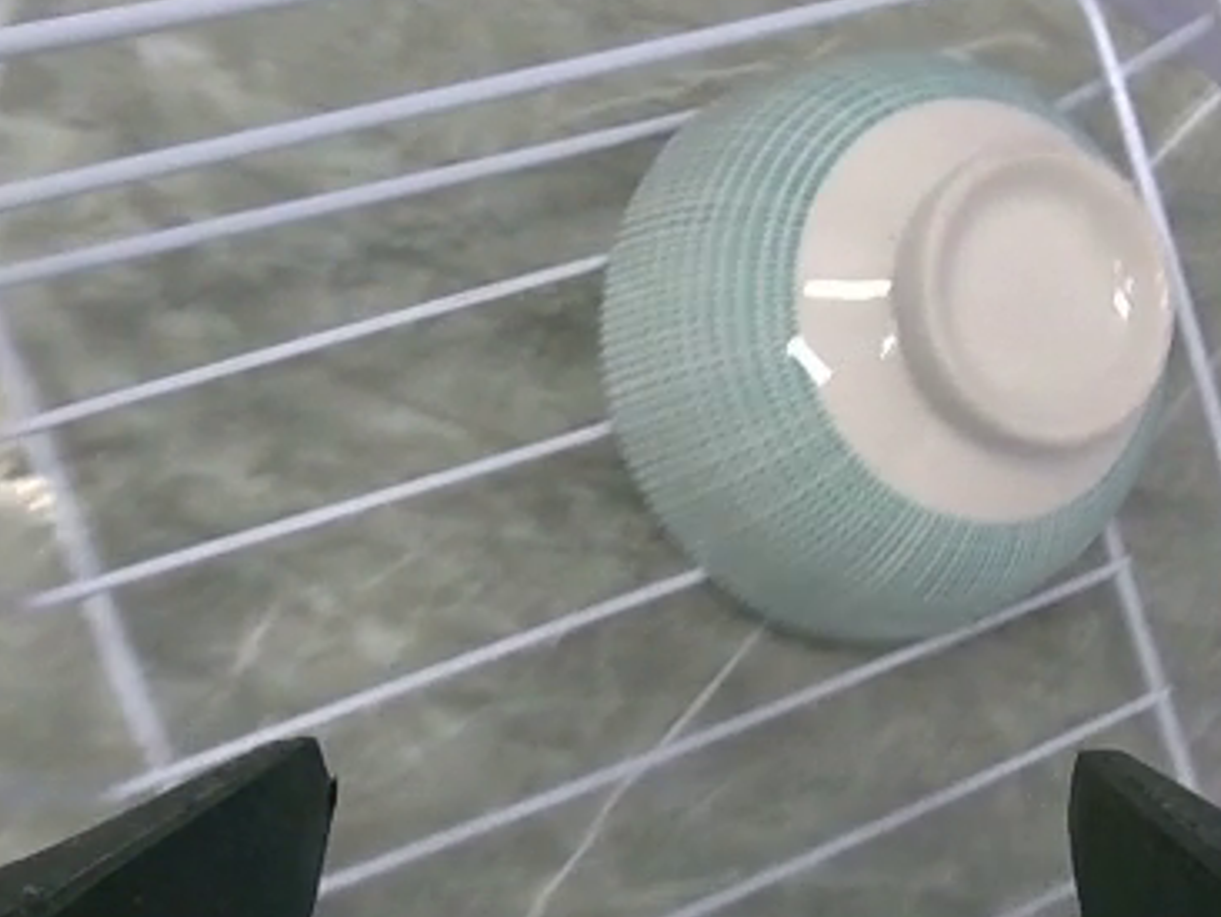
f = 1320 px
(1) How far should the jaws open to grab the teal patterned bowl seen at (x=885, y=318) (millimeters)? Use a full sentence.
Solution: The teal patterned bowl seen at (x=885, y=318) is approximately 96 millimeters in width.
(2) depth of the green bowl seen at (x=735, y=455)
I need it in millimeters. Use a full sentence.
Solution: Looking through the camera, the green bowl seen at (x=735, y=455) is about 220 millimeters away.
